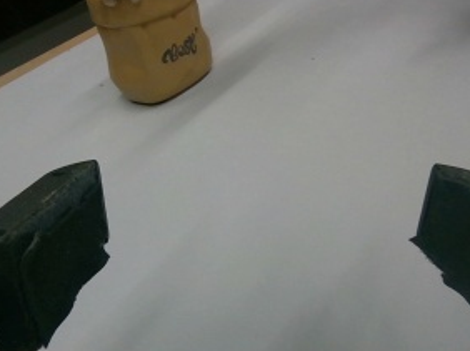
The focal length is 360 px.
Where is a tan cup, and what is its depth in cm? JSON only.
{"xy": [154, 39], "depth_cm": 25.1}
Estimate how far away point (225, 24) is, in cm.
38.1
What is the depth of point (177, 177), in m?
0.218
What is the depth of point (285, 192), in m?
0.192
